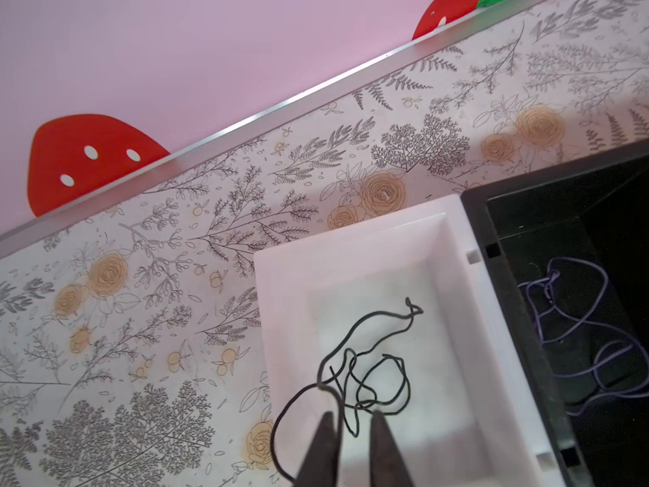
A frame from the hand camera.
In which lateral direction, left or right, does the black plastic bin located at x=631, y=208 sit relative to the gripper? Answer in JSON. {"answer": "right"}
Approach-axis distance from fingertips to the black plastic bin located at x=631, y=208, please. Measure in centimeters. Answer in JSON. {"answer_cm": 10}
